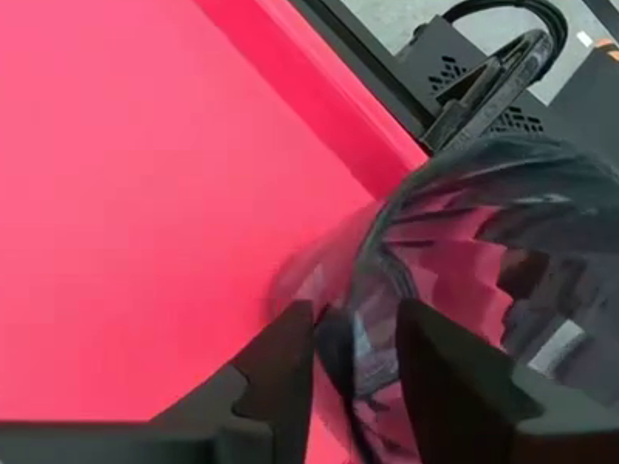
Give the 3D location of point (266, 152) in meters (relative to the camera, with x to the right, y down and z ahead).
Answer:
(-0.017, -0.032, 0.204)

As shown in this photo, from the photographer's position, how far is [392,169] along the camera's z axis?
0.648 feet

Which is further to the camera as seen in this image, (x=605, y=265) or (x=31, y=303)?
(x=31, y=303)

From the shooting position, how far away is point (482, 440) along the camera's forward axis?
6.5 centimetres

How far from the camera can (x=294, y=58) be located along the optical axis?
0.189m

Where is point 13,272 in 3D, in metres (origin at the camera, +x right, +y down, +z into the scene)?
(-0.106, 0.015, 0.176)

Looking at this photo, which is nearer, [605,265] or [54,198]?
[605,265]

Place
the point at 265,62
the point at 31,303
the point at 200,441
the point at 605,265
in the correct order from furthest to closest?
the point at 265,62, the point at 31,303, the point at 605,265, the point at 200,441

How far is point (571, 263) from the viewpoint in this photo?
12.8 cm

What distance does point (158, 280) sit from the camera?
19.0cm

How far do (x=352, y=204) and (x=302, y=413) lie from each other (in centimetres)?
13.9

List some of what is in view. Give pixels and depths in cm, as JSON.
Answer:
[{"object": "small dark translucent faceted cup", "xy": [526, 300], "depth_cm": 13.1}]

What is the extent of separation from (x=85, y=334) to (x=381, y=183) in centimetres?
12.8

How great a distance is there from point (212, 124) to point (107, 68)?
0.145 feet

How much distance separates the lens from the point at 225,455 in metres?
0.038

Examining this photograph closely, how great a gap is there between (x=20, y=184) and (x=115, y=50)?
0.202ft

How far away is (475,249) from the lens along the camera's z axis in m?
0.134

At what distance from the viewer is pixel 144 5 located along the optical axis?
19.3 cm
